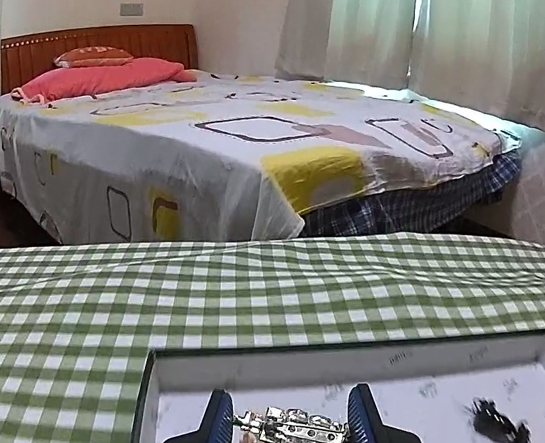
Is the surface at (177, 370) nearer to the camera than the surface at (345, 122), or the other way round?
The surface at (177, 370).
how much farther is the surface at (85, 180) compared to the surface at (175, 222)
In cm, please. Roughly is fine.
22 cm.
How far would I have to move to get from the surface at (462, 60) to the surface at (345, 122) in a straight line? In cm, please. Roughly is fine.
93 cm.
